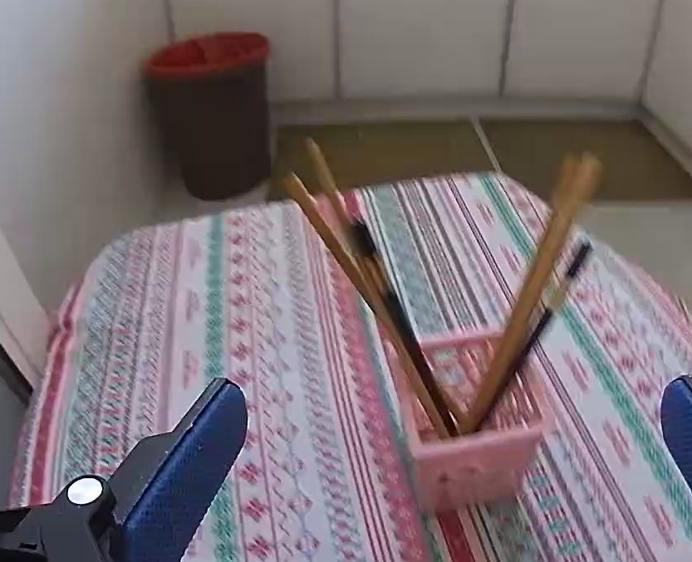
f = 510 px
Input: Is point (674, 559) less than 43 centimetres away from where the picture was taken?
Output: yes
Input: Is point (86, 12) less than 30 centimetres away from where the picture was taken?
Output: no
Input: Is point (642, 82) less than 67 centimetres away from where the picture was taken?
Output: no
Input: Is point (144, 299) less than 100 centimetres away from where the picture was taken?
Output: yes
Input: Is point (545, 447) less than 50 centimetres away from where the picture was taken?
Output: yes
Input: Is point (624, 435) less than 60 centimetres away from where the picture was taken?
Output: yes
